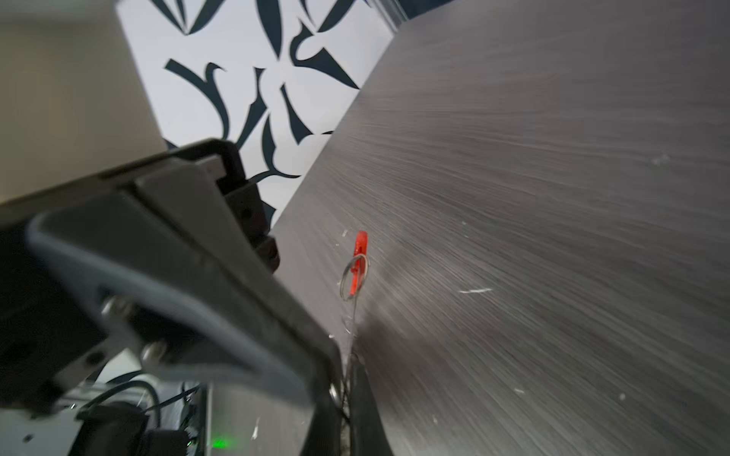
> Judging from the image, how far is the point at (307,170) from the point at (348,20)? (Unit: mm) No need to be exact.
306
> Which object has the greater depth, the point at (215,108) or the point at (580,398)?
point at (215,108)
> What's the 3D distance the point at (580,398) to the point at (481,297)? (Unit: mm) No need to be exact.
67
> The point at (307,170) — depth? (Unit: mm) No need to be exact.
616
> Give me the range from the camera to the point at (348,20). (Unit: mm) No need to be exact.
534
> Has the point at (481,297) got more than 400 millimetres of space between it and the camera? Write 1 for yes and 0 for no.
0
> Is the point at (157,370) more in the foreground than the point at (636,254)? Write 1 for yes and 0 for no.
1
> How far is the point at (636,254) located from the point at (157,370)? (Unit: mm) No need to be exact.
226
